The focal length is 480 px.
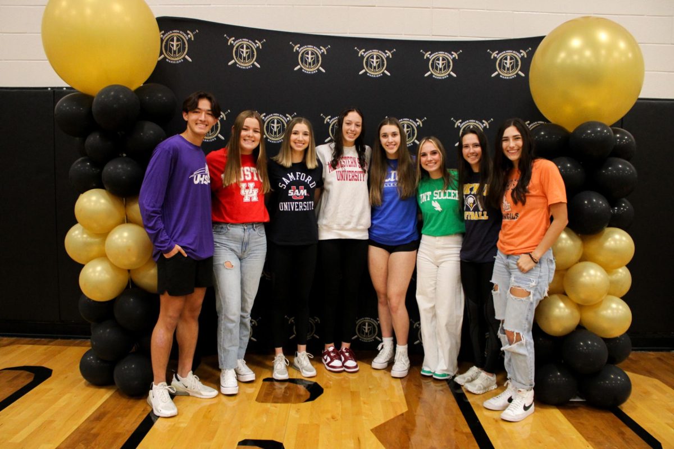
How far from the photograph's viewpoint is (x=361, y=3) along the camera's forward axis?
11.6 ft

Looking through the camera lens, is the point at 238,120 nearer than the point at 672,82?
Yes

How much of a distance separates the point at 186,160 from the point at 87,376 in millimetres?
1385

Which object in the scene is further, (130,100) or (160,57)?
(160,57)

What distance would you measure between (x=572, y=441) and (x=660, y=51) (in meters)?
3.01

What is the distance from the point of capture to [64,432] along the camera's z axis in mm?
2260

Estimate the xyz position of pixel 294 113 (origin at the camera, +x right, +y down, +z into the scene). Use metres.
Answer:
(-0.29, -0.76, 3.32)

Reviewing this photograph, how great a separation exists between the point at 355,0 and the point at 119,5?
1.70m

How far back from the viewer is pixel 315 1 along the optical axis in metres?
3.52

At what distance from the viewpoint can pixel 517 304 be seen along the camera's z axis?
243cm

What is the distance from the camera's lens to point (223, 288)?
106 inches

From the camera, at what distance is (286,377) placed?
2910mm

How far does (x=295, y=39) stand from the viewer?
3301 millimetres

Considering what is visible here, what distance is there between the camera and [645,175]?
3.46 metres

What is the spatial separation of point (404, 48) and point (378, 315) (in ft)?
6.16

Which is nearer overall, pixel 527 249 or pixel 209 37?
pixel 527 249

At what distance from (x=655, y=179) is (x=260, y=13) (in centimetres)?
309

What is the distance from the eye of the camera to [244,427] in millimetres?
2320

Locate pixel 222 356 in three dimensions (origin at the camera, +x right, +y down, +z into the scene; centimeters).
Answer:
(-65, 76, 276)

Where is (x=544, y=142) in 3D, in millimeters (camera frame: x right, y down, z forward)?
(1135, -447, 2637)

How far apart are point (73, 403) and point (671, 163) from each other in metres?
4.13
